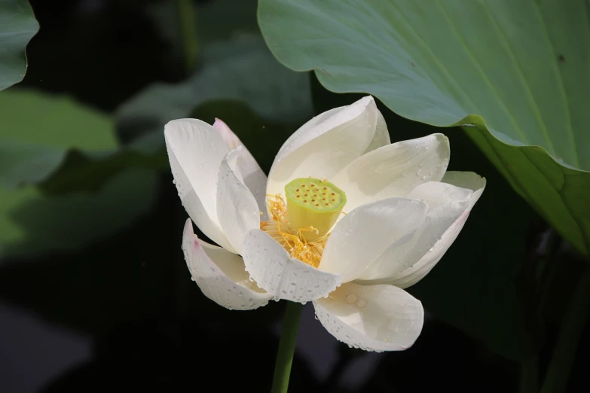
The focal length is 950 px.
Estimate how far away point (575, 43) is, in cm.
67.6
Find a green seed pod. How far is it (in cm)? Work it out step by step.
Location: (313, 205)
Endpoints: (295, 179), (331, 227)
Span in the image = sqrt((331 - 295)**2 + (227 - 179)**2) = 60 px
Actual span ~ 3.3 cm
Depth = focal length * actual span / span in the image = 950 * 3.3 / 60 = 52.2 cm
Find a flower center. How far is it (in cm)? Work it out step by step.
Location: (304, 217)
Endpoints: (289, 254), (322, 179)
Span in the image = sqrt((322 - 289)**2 + (254 - 179)**2) = 82 px
Actual span ~ 4.6 cm
Depth = focal length * actual span / span in the image = 950 * 4.6 / 82 = 53.3 cm
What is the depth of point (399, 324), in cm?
48.4
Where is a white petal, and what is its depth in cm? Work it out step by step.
Location: (197, 172)
Endpoints: (185, 119), (218, 244)
Span in the image = sqrt((218 - 185)**2 + (244 - 119)**2) = 129 px
Actual span ~ 6.9 cm
Depth = focal length * actual span / span in the image = 950 * 6.9 / 129 = 50.8 cm
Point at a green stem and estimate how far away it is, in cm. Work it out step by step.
Location: (286, 347)
Endpoints: (278, 392), (295, 303)
Span in the image = sqrt((295 - 278)**2 + (392 - 303)**2) = 91 px
Actual span ~ 4.9 cm
Depth = focal length * actual span / span in the image = 950 * 4.9 / 91 = 51.2 cm
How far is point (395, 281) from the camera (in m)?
0.501
